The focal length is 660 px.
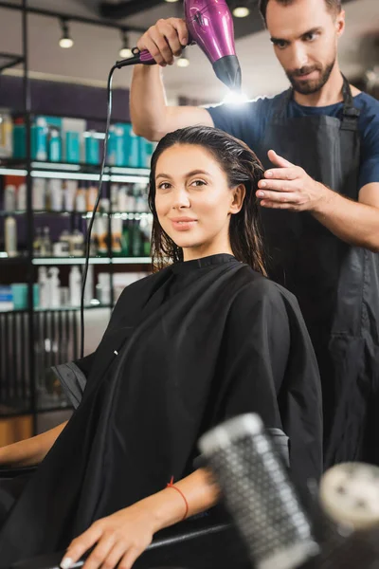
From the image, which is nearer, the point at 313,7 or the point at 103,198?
the point at 313,7

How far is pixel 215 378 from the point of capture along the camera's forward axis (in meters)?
1.37

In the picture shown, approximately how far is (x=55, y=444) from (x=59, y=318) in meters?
3.48

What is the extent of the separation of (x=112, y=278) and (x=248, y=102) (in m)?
3.21

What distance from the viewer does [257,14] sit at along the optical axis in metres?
4.50

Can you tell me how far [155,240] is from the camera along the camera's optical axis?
5.82ft

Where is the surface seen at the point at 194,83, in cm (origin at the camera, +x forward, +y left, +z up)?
(583, -5, 178)

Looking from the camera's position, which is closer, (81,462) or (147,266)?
(81,462)

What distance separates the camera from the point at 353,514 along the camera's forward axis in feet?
1.42

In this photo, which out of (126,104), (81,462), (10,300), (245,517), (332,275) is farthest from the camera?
(126,104)

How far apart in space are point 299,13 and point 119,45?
3.93 meters

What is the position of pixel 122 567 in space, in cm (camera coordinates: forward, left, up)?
(97, 10, -42)

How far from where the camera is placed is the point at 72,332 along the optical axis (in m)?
4.91

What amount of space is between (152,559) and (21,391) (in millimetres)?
3889

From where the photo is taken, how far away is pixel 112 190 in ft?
16.7

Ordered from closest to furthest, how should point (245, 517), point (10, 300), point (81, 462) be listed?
point (245, 517), point (81, 462), point (10, 300)

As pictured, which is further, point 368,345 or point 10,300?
point 10,300

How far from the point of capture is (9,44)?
4957 mm

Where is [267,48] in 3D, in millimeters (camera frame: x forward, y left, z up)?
(4879, -580, 1748)

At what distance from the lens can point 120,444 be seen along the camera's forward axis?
1362 mm

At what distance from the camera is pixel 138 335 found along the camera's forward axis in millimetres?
1485

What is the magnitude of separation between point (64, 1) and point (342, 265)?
380 cm

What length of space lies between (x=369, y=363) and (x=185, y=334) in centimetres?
57
